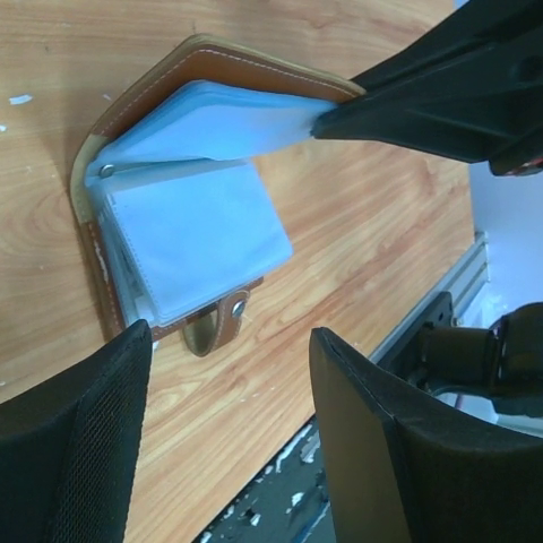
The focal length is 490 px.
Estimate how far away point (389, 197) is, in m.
0.428
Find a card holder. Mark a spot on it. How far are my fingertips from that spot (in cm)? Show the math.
Where the fingertips would meet: pixel (232, 337), depth ≈ 14.9 cm
Card holder: pixel (174, 157), depth ≈ 20.0 cm
Ahead = object depth − fingertip depth = 20.0 − 14.9 = 5.1 cm
Right of the fingertips ≈ -2.4 cm
Down from the fingertips ≈ -6.7 cm
Total distance = √(ahead² + right² + down²) = √(5.1² + (-2.4)² + (-6.7)²) = 8.8 cm
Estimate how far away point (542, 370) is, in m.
0.367
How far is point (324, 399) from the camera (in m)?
0.125
